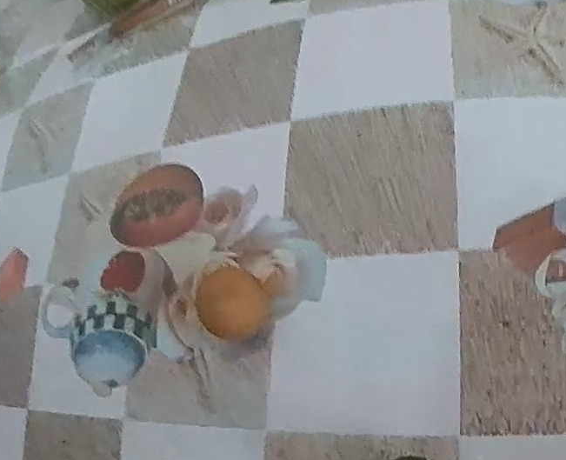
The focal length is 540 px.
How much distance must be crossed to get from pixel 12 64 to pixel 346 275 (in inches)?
13.42

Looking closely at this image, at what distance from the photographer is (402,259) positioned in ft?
0.574

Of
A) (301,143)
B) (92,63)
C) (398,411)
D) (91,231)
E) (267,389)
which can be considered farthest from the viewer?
(92,63)

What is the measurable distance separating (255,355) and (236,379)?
0.011 m

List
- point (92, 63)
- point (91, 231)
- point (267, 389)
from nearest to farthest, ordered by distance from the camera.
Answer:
point (267, 389) < point (91, 231) < point (92, 63)

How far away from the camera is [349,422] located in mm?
161

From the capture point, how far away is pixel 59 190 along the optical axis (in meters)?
0.270

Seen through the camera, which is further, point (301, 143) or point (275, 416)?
point (301, 143)

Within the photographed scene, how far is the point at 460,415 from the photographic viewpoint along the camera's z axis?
0.484 feet

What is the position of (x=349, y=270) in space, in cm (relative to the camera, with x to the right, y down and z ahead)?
(2.3, 1.4, 18.2)

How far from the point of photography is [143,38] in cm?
29.4

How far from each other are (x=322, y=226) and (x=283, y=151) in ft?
0.130

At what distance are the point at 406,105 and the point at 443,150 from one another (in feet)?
0.085

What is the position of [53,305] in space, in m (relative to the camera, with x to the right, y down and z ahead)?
(-0.112, 0.031, 0.240)

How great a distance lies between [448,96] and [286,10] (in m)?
0.102

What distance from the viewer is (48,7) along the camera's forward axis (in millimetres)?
354

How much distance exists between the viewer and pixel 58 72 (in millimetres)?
324

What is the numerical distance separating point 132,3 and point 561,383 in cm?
33.0

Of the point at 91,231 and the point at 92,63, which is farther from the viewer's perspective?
the point at 92,63

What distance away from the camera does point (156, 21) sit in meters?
0.298

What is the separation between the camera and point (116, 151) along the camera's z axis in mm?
260

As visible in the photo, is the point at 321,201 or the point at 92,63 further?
the point at 92,63

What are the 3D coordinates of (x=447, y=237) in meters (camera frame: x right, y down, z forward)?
(0.054, 0.002, 0.171)
